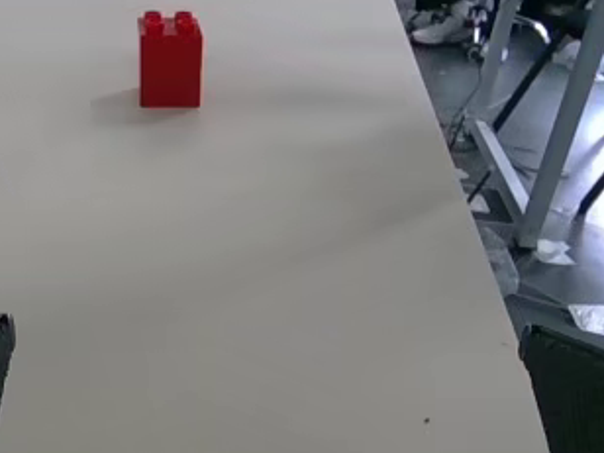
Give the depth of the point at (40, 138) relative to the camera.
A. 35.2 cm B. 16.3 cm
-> A
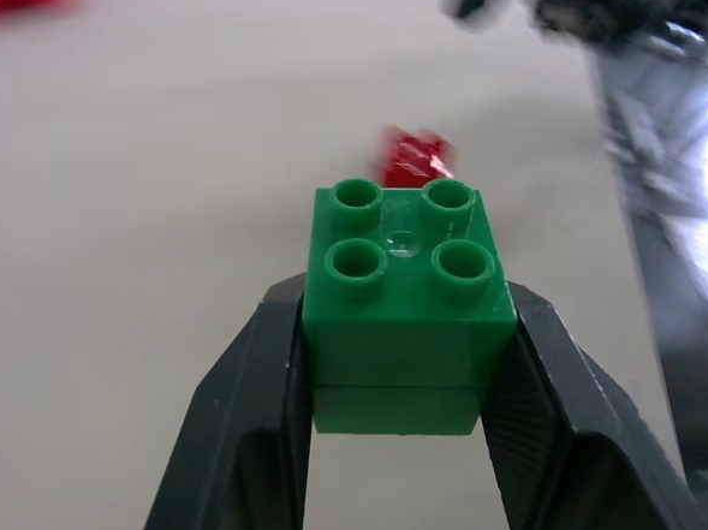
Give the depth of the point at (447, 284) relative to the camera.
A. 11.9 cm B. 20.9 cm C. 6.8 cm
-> C
